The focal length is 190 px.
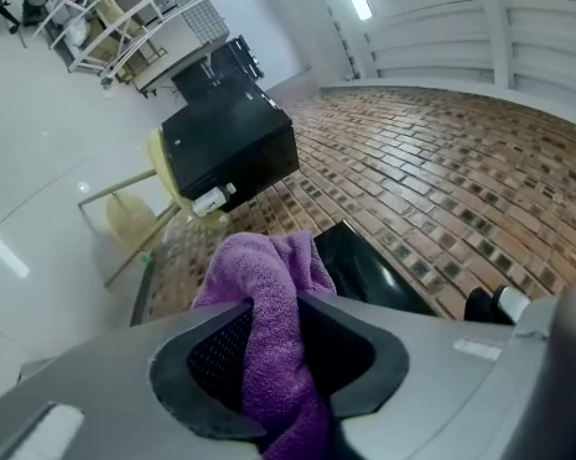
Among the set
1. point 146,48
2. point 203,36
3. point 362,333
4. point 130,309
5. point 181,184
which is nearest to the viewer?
point 362,333

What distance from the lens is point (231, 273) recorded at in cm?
10.9

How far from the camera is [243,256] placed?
11.0 centimetres

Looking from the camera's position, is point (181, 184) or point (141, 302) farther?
point (141, 302)

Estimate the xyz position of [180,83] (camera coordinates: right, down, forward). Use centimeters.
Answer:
(-228.2, -308.3, 283.7)

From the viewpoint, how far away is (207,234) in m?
1.05

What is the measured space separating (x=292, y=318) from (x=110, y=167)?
1.79 meters

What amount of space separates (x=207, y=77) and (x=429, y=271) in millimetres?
4598

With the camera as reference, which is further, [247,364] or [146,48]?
[146,48]

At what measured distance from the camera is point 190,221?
125.7 centimetres

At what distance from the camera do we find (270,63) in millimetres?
2739

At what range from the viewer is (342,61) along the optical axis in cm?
191.2

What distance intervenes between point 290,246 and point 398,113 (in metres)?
1.36

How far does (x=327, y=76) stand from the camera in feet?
6.78

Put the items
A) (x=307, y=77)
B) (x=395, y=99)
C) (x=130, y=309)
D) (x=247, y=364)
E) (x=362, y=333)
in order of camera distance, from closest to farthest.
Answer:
(x=362, y=333)
(x=247, y=364)
(x=130, y=309)
(x=395, y=99)
(x=307, y=77)

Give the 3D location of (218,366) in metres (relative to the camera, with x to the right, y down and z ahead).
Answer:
(-0.029, 0.063, 0.074)

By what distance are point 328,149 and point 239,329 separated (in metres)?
1.16

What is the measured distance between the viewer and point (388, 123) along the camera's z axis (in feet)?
3.17

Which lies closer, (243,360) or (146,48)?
(243,360)

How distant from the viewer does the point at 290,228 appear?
798mm

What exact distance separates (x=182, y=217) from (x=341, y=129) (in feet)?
4.56

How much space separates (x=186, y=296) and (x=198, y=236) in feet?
1.30

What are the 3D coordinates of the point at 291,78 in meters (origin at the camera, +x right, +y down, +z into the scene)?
(0.133, -2.940, 2.933)
